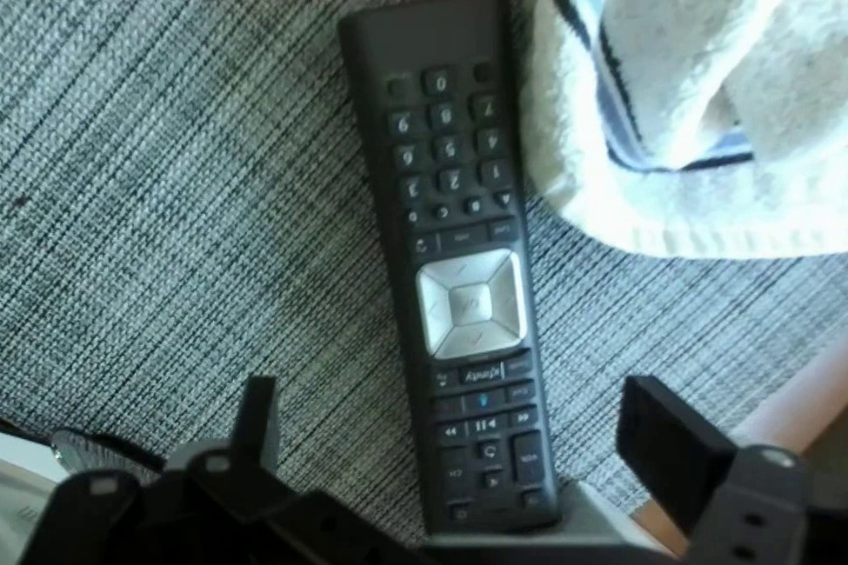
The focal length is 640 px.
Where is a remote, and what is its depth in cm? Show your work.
Position in the image: (397, 262)
Opposite edges: (389, 277), (528, 257)
Apparent size = sqrt((528 - 389)^2 + (277 - 257)^2) = 140 px
Physical size ≈ 4.6 cm
Depth = focal length * physical size / apparent size = 640 * 4.6 / 140 = 21.0 cm
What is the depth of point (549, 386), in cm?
25.2
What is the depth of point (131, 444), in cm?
24.8
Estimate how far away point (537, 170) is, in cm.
19.1
